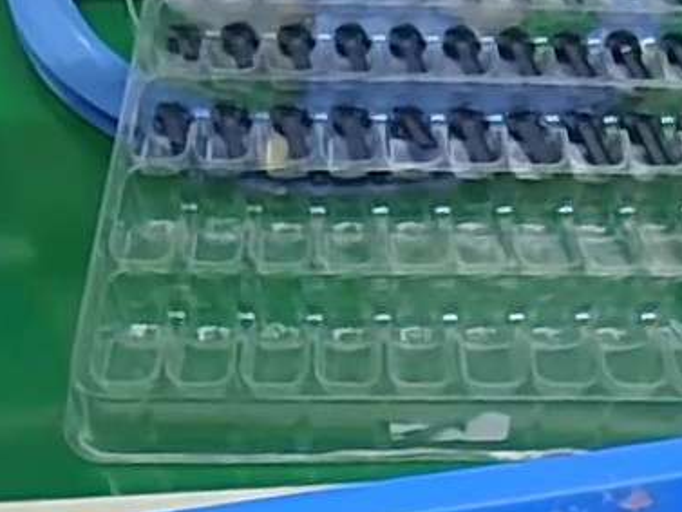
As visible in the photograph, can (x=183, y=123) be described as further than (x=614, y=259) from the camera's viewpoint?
Yes

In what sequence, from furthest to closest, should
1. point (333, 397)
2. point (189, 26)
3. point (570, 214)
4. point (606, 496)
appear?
1. point (189, 26)
2. point (570, 214)
3. point (333, 397)
4. point (606, 496)

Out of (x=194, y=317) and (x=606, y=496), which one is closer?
(x=606, y=496)

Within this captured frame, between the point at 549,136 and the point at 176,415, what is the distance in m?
0.18

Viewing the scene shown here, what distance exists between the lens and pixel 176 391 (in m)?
0.37

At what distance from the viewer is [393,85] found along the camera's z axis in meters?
0.46

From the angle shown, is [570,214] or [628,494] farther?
[570,214]

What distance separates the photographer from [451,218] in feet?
1.37

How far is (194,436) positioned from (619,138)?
20.3 centimetres

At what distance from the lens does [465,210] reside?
41.9cm

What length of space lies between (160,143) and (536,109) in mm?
152

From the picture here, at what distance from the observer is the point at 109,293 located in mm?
386

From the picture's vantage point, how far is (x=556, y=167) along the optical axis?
42.8cm

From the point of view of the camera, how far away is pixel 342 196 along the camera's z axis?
0.42 m

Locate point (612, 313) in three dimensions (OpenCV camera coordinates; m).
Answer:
(0.099, 0.021, 0.396)

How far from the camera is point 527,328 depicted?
15.50 inches

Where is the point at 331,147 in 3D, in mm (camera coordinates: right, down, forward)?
(-3, -43, 437)

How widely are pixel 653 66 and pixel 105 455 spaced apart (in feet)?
0.89

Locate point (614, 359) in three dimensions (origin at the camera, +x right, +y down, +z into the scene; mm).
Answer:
(100, 38, 399)

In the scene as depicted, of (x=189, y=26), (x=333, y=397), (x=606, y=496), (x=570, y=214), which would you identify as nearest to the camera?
(x=606, y=496)

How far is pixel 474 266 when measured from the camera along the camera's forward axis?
1.318 ft

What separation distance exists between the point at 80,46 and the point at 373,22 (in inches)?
5.20

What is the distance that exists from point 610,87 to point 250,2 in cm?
16.2
